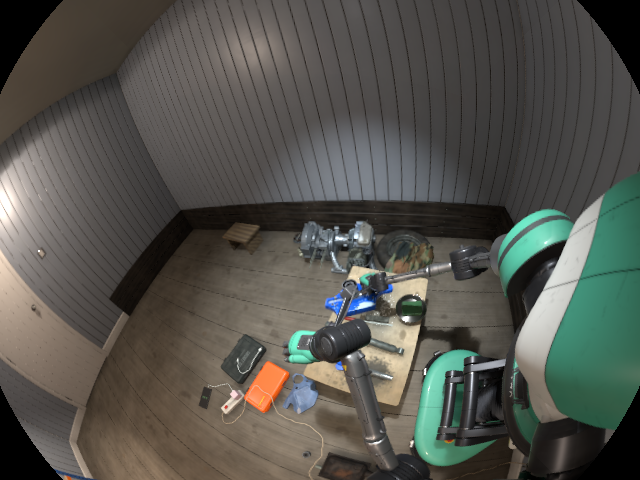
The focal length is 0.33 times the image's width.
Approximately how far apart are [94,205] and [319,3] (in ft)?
8.314

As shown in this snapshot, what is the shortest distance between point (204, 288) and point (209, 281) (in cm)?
8.4

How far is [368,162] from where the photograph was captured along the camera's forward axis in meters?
1.324

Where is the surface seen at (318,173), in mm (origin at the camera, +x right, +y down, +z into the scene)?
(-11, -486, 1498)

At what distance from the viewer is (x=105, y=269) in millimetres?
1388

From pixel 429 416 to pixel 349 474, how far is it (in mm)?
469

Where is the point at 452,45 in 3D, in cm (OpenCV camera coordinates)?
(70.2, -103.1, 61.9)

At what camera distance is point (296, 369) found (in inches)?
42.10

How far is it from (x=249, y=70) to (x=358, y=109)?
77.5cm

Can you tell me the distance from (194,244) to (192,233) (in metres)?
0.313

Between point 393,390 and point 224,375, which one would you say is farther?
point 224,375

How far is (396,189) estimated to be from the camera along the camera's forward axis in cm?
140.0

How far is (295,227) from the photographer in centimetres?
195.3

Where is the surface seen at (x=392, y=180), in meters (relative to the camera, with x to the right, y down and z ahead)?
(0.498, -0.409, 1.361)

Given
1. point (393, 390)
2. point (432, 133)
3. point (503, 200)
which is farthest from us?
point (503, 200)

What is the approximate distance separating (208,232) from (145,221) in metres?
0.835

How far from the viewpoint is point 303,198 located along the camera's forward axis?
170.6 cm

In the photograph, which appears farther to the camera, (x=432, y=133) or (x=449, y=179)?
(x=449, y=179)

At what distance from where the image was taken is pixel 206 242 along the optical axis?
7.379 feet

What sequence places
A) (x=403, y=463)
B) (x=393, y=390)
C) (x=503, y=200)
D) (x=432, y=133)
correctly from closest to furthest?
(x=403, y=463), (x=393, y=390), (x=432, y=133), (x=503, y=200)

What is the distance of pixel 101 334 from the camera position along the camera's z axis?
1.224m

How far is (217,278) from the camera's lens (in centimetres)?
176.8

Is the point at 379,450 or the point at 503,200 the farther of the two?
the point at 503,200
